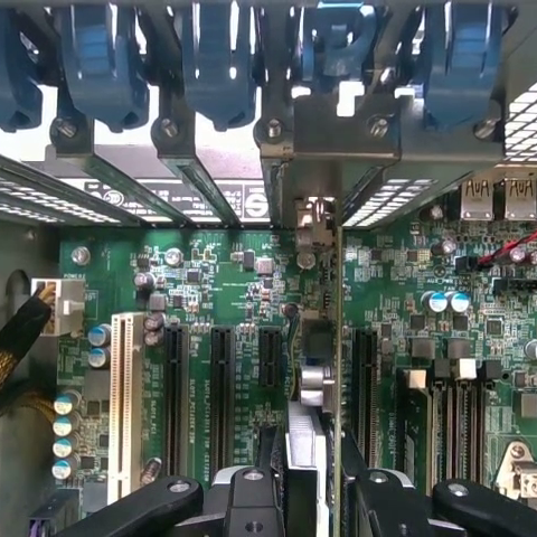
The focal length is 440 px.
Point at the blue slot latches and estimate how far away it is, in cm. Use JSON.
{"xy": [217, 57], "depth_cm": 7.2}
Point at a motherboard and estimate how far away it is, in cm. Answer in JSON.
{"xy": [472, 337], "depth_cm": 19.3}
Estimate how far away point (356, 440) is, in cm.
19.0
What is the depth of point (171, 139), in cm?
8.7
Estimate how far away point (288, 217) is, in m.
0.17
